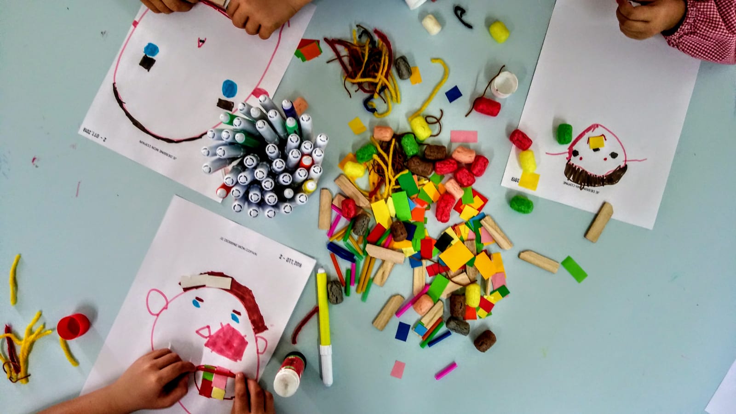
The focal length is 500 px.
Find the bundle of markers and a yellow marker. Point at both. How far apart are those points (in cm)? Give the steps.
Bundle of markers: at (267, 157), depth ≈ 60.9 cm
Yellow marker: at (324, 326), depth ≈ 65.7 cm
Gap across the image ≈ 23.0 cm
Depth gap = 65.7 - 60.9 = 4.8 cm
Straight-line distance = √(gap across the image² + depth gap²) = √(23.0² + 4.8²) = 23.5 cm
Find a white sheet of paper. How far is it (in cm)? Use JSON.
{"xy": [205, 304], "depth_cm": 66.5}
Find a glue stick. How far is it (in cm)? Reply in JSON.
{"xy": [289, 374], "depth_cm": 62.1}
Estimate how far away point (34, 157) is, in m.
0.669
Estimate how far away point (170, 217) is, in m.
0.662
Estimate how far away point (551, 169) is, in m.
0.653
